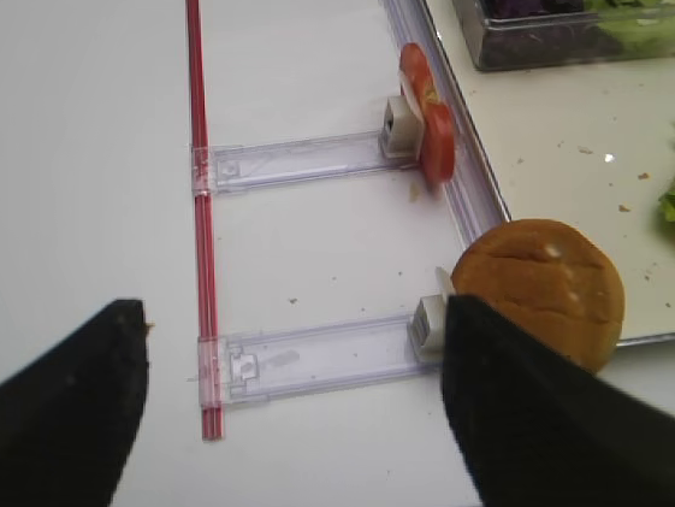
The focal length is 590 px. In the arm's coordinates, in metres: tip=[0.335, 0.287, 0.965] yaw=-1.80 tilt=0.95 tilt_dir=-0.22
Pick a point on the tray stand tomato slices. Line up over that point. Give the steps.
Tray stand tomato slices: pixel (432, 122)
Spot straight below the gripper: (297, 488)
Error right in the picture ~ 0.083 m
Error up in the picture ~ 0.187 m
Picture right, in the arm's axes = (cos(yaw), sin(yaw)) = (cos(-1.80), sin(-1.80)) = (-0.227, -0.974)
Picture up, in the arm's axes = (-sin(yaw), cos(yaw)) = (0.974, -0.227)
Move = error right * picture right + error up * picture up = 0.083 * (-0.227, -0.974) + 0.187 * (0.974, -0.227) = (0.163, -0.123) m
Goal = tip + move = (0.335, 0.287) + (0.163, -0.123) = (0.498, 0.164) m
Length of the move = sqrt(0.163**2 + (-0.123)**2) = 0.204 m
Already lined up (within 0.02 m)? 0.204 >= 0.02, so no
